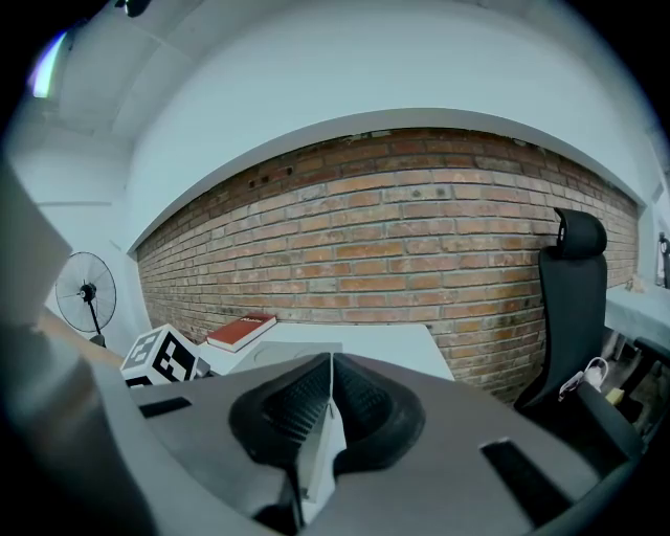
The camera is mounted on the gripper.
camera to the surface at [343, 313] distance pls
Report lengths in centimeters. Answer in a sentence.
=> Seen from the camera, the surface at [343, 313] lies at a depth of 56.0cm.
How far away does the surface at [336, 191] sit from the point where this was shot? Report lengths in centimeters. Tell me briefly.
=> Measured from the camera, the surface at [336, 191] is 50.7cm away.
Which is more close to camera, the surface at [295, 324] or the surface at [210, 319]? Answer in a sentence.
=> In the comparison between the surface at [295, 324] and the surface at [210, 319], the closer to the camera is the surface at [295, 324].
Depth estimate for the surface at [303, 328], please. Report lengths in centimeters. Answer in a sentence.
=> The z-distance from the camera to the surface at [303, 328] is 57.3cm.
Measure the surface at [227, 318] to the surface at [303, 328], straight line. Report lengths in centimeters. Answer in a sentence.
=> As the crow flies, the surface at [227, 318] to the surface at [303, 328] is 47.5cm.
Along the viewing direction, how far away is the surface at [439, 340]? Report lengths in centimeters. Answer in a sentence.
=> The surface at [439, 340] has a depth from the camera of 48.3cm.
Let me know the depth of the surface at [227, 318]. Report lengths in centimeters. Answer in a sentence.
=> The camera sees the surface at [227, 318] at a depth of 72.3cm.
